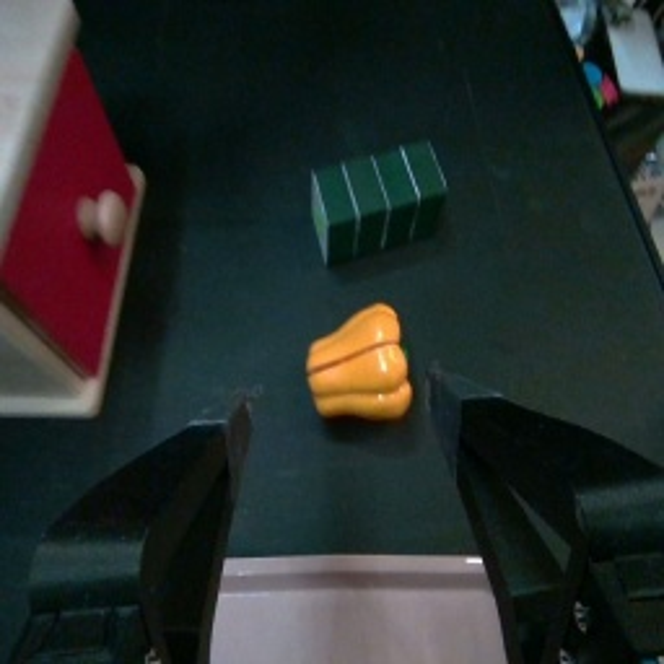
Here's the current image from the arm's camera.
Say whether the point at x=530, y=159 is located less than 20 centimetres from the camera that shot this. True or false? false
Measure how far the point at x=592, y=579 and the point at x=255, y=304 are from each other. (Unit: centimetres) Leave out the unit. 23.8
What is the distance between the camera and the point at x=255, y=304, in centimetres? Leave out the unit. 28.3
